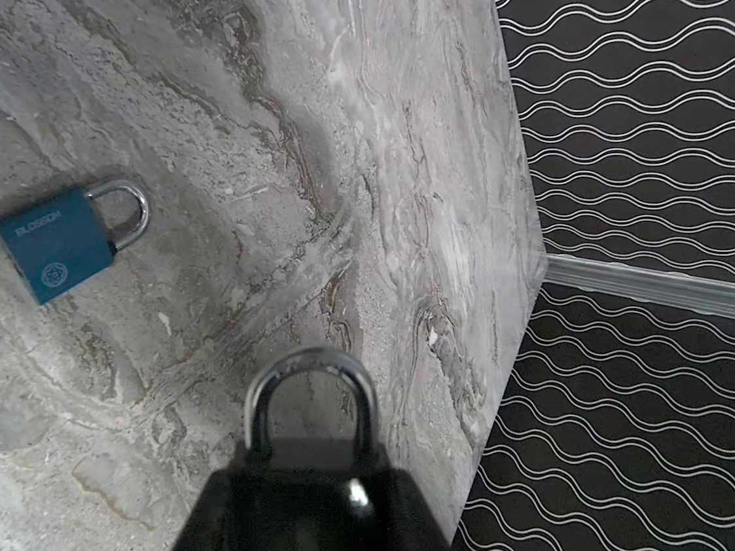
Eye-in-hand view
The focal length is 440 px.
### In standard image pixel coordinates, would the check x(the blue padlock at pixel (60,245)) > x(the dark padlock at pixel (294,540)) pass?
no

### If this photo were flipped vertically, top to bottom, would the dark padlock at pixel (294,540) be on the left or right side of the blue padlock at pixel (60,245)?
right

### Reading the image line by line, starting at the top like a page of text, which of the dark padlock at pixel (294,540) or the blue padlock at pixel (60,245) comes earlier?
the blue padlock

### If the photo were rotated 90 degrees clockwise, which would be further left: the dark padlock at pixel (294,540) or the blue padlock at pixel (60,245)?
the dark padlock

